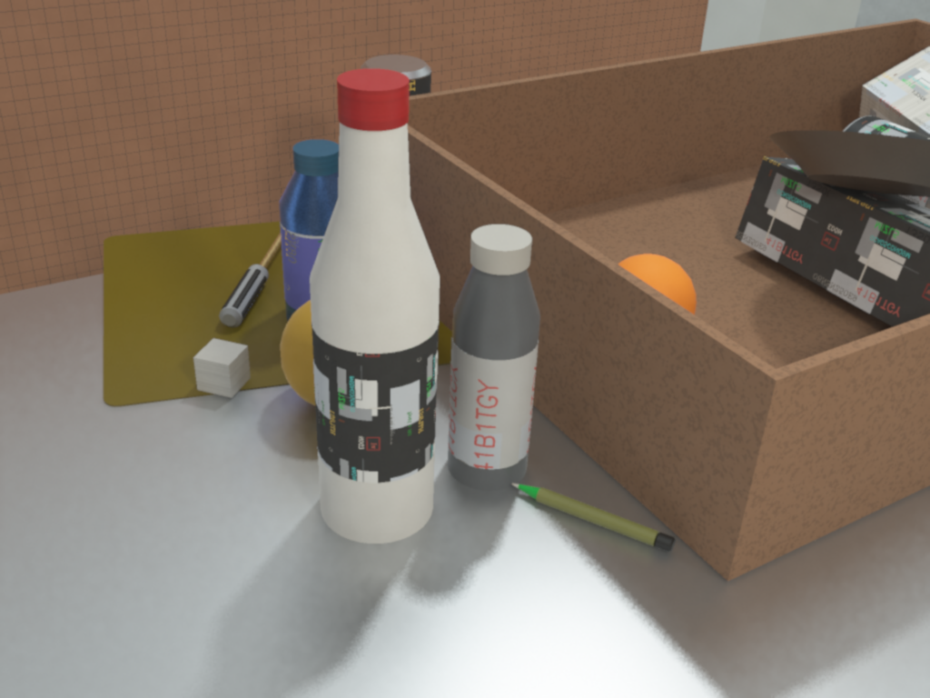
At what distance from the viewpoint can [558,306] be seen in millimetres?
580

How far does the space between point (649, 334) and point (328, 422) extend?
0.165m

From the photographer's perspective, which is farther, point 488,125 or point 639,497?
point 488,125

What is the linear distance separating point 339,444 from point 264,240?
35.2 cm

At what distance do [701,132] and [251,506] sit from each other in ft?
1.852

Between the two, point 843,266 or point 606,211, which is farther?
point 606,211

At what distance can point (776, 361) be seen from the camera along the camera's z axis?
2.231 feet

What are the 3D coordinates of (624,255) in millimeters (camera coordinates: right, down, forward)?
(125, -73, 803)

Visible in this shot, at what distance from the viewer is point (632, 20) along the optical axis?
1.293 metres

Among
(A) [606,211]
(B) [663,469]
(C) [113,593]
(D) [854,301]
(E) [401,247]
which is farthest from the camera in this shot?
(A) [606,211]

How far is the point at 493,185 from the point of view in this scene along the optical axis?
61.4cm

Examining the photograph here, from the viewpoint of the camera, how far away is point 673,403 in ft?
1.679

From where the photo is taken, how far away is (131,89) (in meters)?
1.018

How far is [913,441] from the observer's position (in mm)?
542

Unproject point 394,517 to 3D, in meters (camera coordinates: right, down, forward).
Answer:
(-0.036, 0.085, 0.518)

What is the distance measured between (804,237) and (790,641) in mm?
361

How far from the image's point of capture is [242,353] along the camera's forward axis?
2.057ft
